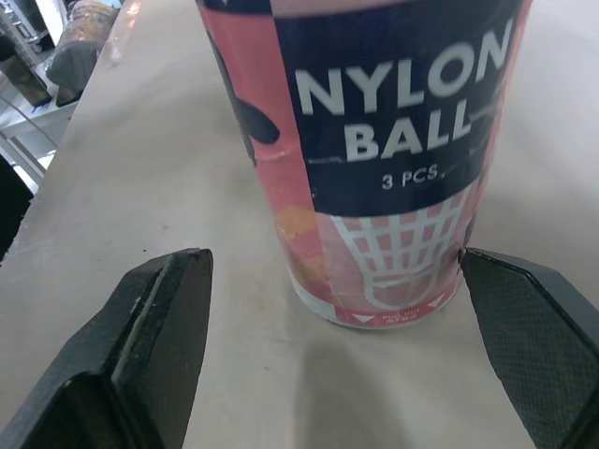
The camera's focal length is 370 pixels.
1. Camera-to-spot at (325, 215) range? Give it in centimeters. Reply in plain English.
From where the picture was taken, the spot at (325, 215) is about 7.7 centimetres away.
2. Find the difference in distance from the camera, the spot at (241, 286) versus the spot at (456, 252). Give it in centimeters. Reply in plain English.
Depth-wise, the spot at (241, 286) exceeds the spot at (456, 252) by 3.5 centimetres.
3. Say which is more distant from the camera: the spot at (333, 95) or the spot at (40, 292). Reply in plain English.
In terms of distance to the camera, between the spot at (333, 95) and the spot at (40, 292) the larger belongs to the spot at (40, 292).
4. Guess how far the spot at (413, 224) is from the lens. Give it in centimeters. Reply in plain English.
The spot at (413, 224) has a depth from the camera of 7.8 centimetres.
5. I'm wondering how far the spot at (40, 292) is from the spot at (413, 224). Give it in centimeters. Reply in plain English.
A string stretched from the spot at (413, 224) to the spot at (40, 292) would measure 15.0 centimetres.
6. From this vantage point, how far off is the spot at (171, 320)? Give it in centimeters. Reply in plain English.
The picture puts the spot at (171, 320) at a depth of 6.6 centimetres.
